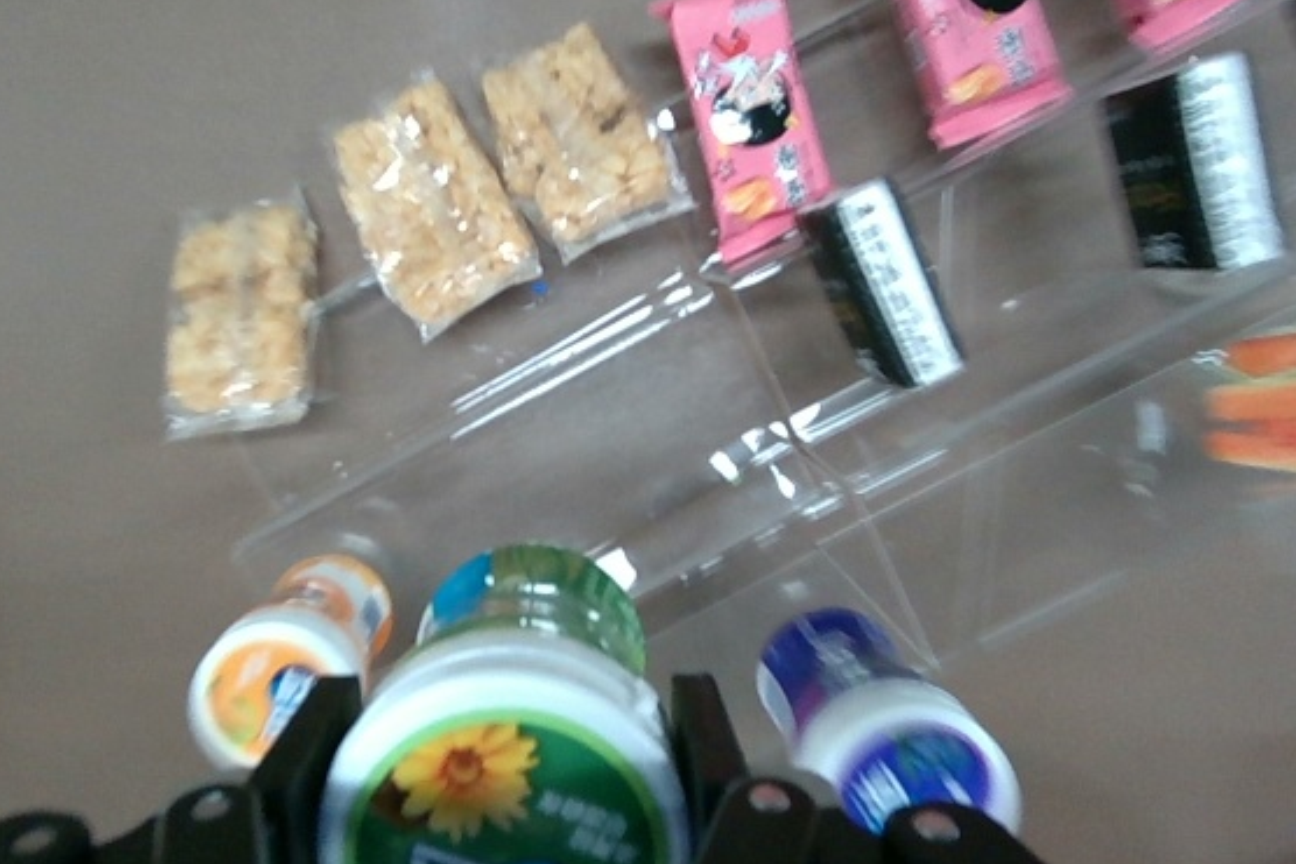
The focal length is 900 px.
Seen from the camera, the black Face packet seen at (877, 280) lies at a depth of 31.3 cm.
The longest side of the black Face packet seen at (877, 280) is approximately 7.4 cm.
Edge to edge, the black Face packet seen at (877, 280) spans 3.7 cm.
